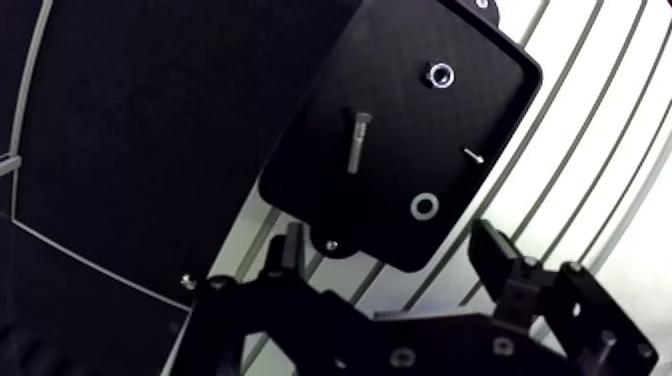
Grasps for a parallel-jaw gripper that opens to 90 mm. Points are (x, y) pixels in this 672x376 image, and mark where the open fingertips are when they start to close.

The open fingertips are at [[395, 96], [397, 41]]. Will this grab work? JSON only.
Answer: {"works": false, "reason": "misses"}

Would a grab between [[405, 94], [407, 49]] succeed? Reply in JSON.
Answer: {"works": false, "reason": "misses"}

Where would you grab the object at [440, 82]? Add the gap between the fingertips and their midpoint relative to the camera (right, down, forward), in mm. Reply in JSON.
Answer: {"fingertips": [[432, 101], [438, 48]], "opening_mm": 40, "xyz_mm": [84, -86, 264]}

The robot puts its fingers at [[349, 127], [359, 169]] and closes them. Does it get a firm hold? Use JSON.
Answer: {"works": false, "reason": "too_narrow"}

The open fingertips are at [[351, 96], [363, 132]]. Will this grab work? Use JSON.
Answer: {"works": false, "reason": "finger_hits_object"}

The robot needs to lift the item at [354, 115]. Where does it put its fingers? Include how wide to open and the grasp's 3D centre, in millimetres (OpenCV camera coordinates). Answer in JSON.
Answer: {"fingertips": [[333, 143], [375, 154]], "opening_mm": 33, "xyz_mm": [24, -32, 281]}

